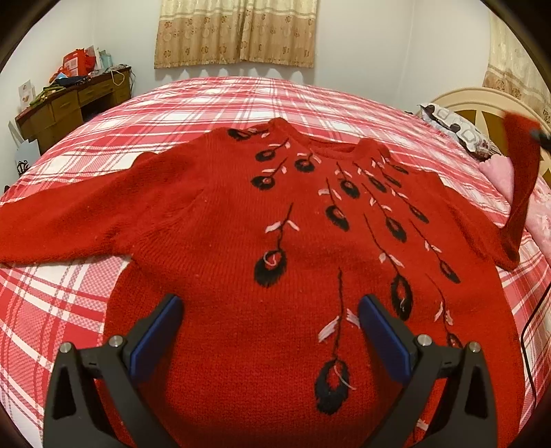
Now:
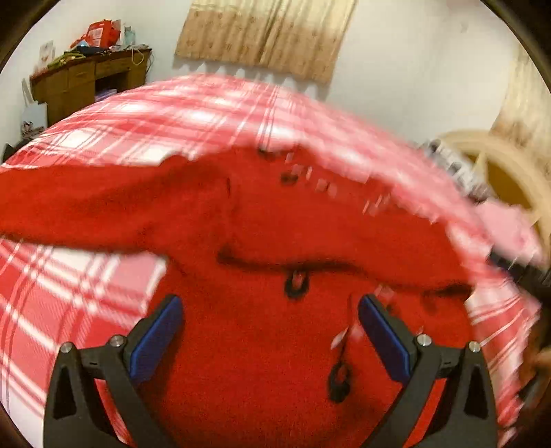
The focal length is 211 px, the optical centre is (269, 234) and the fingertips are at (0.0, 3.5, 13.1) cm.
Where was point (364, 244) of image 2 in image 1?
[360, 213]
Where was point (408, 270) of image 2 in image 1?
[416, 235]
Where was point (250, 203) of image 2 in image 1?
[223, 186]
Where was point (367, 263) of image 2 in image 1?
[366, 234]
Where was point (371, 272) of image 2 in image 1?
[371, 243]
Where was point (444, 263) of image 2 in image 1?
[459, 225]
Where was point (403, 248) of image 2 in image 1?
[408, 213]
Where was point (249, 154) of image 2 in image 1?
[220, 138]
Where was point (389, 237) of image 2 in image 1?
[388, 201]
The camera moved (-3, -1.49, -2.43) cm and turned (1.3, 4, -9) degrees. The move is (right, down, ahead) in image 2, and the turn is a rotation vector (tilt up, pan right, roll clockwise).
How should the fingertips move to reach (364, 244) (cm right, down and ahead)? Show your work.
Same point in image 1: (360, 213)
Lens distortion: too large to triangulate
Depth: about 18.4 cm
Right of the camera: about 9.0 cm
Down from the camera: about 0.9 cm
From the fingertips = (right, down, depth) - fingertips = (9.0, 0.9, 18.4) - (0.0, 3.5, 13.1) = (9.0, -2.6, 5.3) cm
Would the fingertips close on that exact spot? no
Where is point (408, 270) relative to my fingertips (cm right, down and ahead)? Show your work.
Same point in image 1: (416, 235)
Lens distortion: too large to triangulate
Depth: about 18.2 cm
Right of the camera: about 14.5 cm
Down from the camera: about 3.7 cm
From the fingertips = (right, down, depth) - fingertips = (14.5, 3.7, 18.2) - (0.0, 3.5, 13.1) = (14.5, 0.2, 5.1) cm
Would the fingertips close on that exact spot? no
